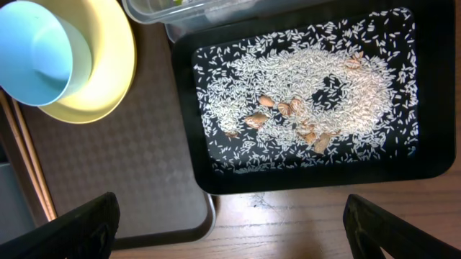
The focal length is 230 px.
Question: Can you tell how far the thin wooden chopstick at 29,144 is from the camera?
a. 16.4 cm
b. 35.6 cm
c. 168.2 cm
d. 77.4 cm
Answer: b. 35.6 cm

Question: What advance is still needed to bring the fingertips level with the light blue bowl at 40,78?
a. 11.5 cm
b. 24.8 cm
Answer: b. 24.8 cm

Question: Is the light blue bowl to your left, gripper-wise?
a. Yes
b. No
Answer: a. Yes

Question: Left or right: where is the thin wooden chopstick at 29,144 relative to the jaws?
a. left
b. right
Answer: a. left

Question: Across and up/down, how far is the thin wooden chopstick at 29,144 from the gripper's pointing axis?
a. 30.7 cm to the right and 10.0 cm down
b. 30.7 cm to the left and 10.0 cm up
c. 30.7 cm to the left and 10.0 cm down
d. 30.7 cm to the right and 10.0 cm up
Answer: c. 30.7 cm to the left and 10.0 cm down

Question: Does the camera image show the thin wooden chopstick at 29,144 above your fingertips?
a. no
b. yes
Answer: b. yes

